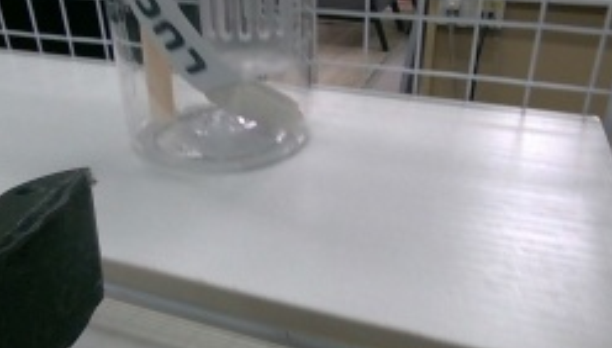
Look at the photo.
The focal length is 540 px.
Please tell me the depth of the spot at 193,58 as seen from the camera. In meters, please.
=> 0.181 meters
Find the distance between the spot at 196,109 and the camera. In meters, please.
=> 0.192 meters
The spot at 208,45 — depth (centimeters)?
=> 17.9 centimeters
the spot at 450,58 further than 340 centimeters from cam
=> No
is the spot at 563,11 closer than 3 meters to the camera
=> Yes
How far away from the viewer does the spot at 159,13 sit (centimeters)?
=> 17.4 centimeters
